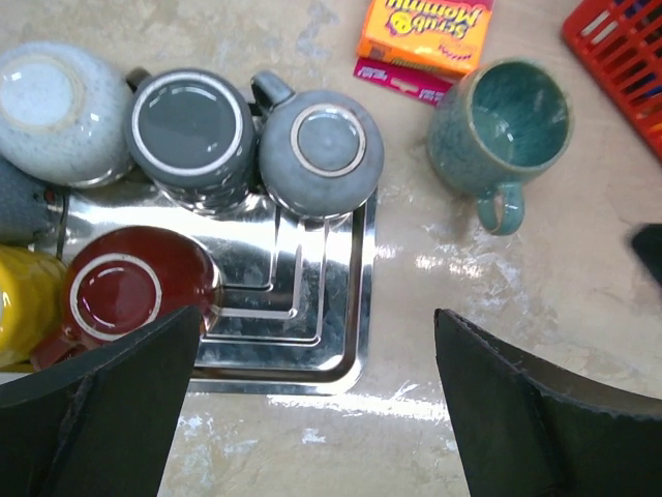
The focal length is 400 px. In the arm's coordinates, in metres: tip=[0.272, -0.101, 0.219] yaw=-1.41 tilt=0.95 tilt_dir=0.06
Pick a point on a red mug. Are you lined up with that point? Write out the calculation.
Red mug: pixel (139, 273)
Spot straight below the gripper: (293, 303)
Offset right in the image ≈ -0.103 m
Offset up in the image ≈ 0.022 m
Image right, in the arm's axes = (cos(yaw), sin(yaw)) = (cos(-1.41), sin(-1.41)) = (0.160, -0.987)
Image up, in the arm's axes = (-sin(yaw), cos(yaw)) = (0.987, 0.160)
Move = offset right × image right + offset up × image up = -0.103 × (0.160, -0.987) + 0.022 × (0.987, 0.160) = (0.005, 0.105) m
Goal = tip + move = (0.272, -0.101) + (0.005, 0.105) = (0.277, 0.004) m
Length of the move = √(0.005² + 0.105²) = 0.105 m
Lined up (within 0.02 m)? 0.105 ≥ 0.02, so no
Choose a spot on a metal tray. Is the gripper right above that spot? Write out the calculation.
Metal tray: pixel (288, 335)
Spot straight below the gripper: (293, 303)
Offset right in the image ≈ -0.005 m
Offset up in the image ≈ -0.029 m
Image right, in the arm's axes = (cos(yaw), sin(yaw)) = (cos(-1.41), sin(-1.41)) = (0.160, -0.987)
Image up, in the arm's axes = (-sin(yaw), cos(yaw)) = (0.987, 0.160)
Move = offset right × image right + offset up × image up = -0.005 × (0.160, -0.987) + (-0.029) × (0.987, 0.160) = (-0.029, 0.000) m
Goal = tip + move = (0.272, -0.101) + (-0.029, 0.000) = (0.243, -0.101) m
Length of the move = √((-0.029)² + 0.000²) = 0.029 m
Lined up (within 0.02 m)? 0.029 ≥ 0.02, so no
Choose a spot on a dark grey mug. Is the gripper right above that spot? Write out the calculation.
Dark grey mug: pixel (189, 128)
Spot straight below the gripper: (293, 303)
Offset right in the image ≈ -0.073 m
Offset up in the image ≈ 0.117 m
Image right, in the arm's axes = (cos(yaw), sin(yaw)) = (cos(-1.41), sin(-1.41)) = (0.160, -0.987)
Image up, in the arm's axes = (-sin(yaw), cos(yaw)) = (0.987, 0.160)
Move = offset right × image right + offset up × image up = -0.073 × (0.160, -0.987) + 0.117 × (0.987, 0.160) = (0.104, 0.091) m
Goal = tip + move = (0.272, -0.101) + (0.104, 0.091) = (0.376, -0.010) m
Length of the move = √(0.104² + 0.091²) = 0.138 m
Lined up (within 0.02 m)? 0.138 ≥ 0.02, so no
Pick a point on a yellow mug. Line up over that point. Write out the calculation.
Yellow mug: pixel (31, 274)
Spot straight below the gripper: (293, 303)
Offset right in the image ≈ -0.178 m
Offset up in the image ≈ 0.021 m
Image right, in the arm's axes = (cos(yaw), sin(yaw)) = (cos(-1.41), sin(-1.41)) = (0.160, -0.987)
Image up, in the arm's axes = (-sin(yaw), cos(yaw)) = (0.987, 0.160)
Move = offset right × image right + offset up × image up = -0.178 × (0.160, -0.987) + 0.021 × (0.987, 0.160) = (-0.008, 0.179) m
Goal = tip + move = (0.272, -0.101) + (-0.008, 0.179) = (0.264, 0.078) m
Length of the move = √((-0.008)² + 0.179²) = 0.179 m
Lined up already (within 0.02 m)? 0.179 ≥ 0.02, so no
